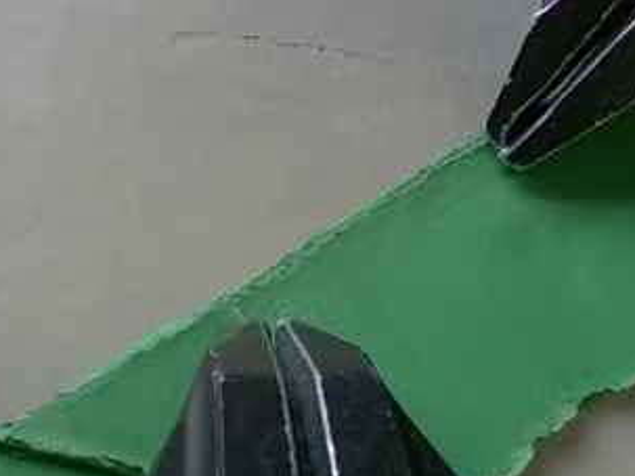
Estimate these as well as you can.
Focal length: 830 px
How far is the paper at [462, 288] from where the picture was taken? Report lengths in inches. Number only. 4.6
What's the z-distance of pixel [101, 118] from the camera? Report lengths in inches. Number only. 5.0
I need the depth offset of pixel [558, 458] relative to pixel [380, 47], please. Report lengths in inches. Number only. -1.6
